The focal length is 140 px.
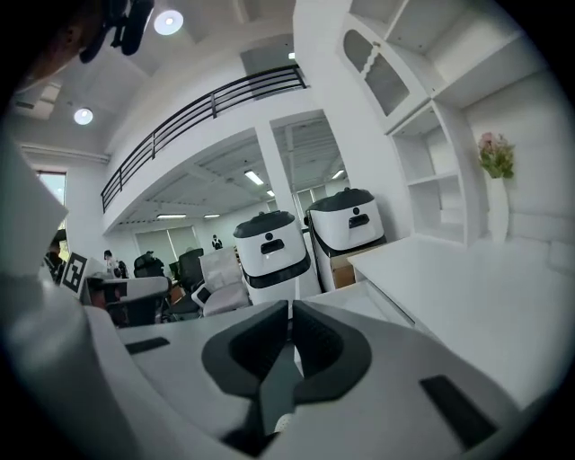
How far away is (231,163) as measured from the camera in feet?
9.089

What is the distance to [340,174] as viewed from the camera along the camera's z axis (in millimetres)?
5354

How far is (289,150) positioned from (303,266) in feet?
8.623

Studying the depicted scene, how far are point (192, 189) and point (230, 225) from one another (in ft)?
8.311

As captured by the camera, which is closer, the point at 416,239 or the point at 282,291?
the point at 416,239

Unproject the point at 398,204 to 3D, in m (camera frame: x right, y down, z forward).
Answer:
(0.812, -0.223, 0.863)

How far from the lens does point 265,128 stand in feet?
5.116

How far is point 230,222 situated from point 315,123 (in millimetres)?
4812

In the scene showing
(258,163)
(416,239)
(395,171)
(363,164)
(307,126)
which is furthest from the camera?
(258,163)

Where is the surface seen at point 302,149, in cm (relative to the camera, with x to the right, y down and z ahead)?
(27.9, -207.9, 304.1)

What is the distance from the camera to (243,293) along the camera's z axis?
126.7cm

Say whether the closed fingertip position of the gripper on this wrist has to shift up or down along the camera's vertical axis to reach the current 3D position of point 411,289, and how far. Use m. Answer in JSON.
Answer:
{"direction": "down", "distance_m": 0.083}

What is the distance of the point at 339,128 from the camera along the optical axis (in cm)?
132.0

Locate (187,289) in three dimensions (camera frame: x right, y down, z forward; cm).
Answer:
(-143.0, 77.3, 153.7)

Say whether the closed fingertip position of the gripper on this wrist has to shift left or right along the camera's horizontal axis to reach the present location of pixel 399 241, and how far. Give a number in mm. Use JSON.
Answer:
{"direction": "right", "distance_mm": 516}

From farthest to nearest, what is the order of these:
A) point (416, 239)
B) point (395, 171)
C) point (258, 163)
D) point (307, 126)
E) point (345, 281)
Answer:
point (258, 163)
point (307, 126)
point (395, 171)
point (345, 281)
point (416, 239)

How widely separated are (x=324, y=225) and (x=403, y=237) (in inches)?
25.56

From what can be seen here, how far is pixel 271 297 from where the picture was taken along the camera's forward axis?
0.955m

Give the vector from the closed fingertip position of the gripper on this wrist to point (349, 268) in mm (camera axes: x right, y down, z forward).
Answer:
(318, 129, 570)

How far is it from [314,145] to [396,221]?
9.577 ft

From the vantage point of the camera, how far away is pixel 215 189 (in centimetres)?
363.1

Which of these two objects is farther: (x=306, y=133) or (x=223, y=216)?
(x=223, y=216)

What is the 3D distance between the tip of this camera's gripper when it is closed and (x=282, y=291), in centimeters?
93.9

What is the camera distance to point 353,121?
1.005 m

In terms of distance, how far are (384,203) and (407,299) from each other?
3.482 ft

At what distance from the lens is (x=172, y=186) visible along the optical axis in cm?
251.2
